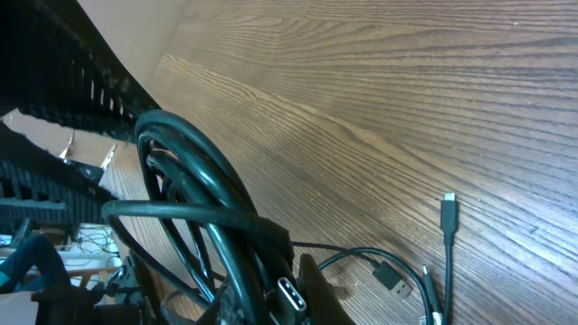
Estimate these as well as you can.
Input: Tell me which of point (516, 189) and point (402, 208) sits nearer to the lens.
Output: Point (516, 189).
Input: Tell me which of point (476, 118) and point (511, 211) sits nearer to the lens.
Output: Point (511, 211).
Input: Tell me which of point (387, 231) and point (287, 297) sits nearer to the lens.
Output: Point (287, 297).
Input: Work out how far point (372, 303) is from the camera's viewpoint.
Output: 25.1 centimeters.
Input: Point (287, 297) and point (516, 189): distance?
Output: 21.5 centimeters.
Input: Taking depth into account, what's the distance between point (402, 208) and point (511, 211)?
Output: 7.8 centimeters.
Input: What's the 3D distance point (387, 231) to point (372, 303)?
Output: 6.3 centimeters.
